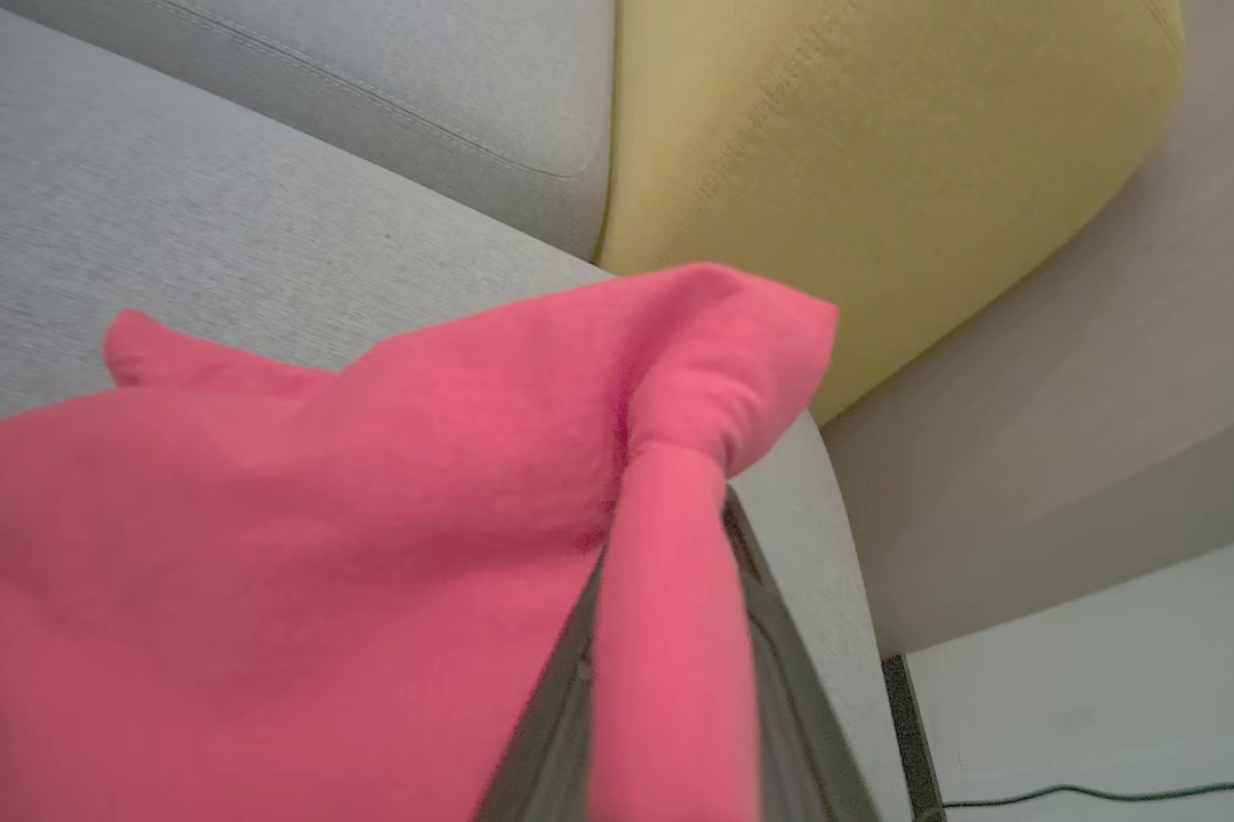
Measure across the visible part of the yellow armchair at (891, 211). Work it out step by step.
Actual size ~ 38.8 cm
Endpoints: (609, 211), (1096, 211)
Size in the image = 1096 - 609 = 487 px
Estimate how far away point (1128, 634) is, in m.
0.521
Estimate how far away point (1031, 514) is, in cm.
45.6
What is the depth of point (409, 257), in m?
0.282
